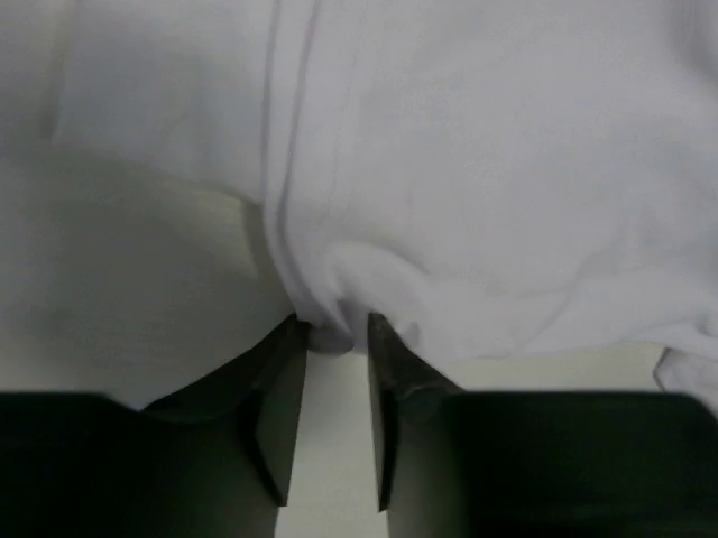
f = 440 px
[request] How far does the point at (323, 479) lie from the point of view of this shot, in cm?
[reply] around 19.0 cm
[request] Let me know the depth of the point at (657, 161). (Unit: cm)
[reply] around 16.4 cm
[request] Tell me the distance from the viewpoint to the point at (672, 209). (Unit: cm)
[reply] around 17.5 cm
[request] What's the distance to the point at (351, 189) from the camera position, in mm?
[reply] around 132 mm
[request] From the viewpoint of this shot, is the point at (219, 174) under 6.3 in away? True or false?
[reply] true
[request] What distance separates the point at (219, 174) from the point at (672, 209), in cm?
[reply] around 17.4 cm
